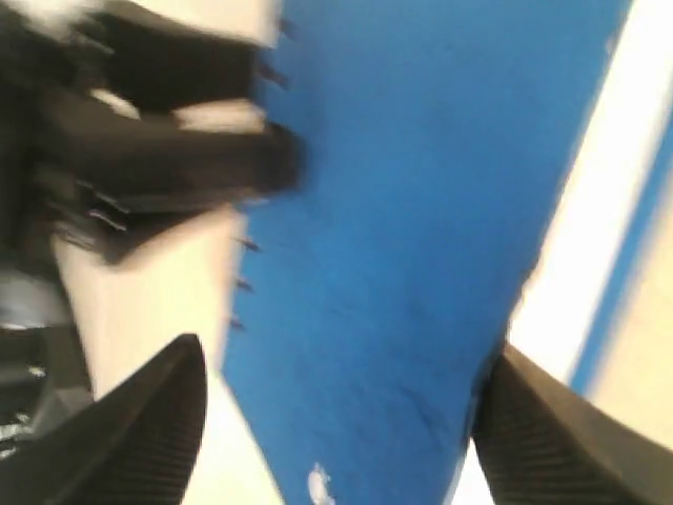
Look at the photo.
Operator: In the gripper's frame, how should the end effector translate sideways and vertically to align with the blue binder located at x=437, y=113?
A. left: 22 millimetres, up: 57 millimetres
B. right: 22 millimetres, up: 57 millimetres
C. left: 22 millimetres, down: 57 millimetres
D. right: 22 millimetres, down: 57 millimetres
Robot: B
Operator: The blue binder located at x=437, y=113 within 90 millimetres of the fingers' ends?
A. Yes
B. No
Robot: A
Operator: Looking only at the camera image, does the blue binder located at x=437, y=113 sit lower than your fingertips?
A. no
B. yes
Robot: A
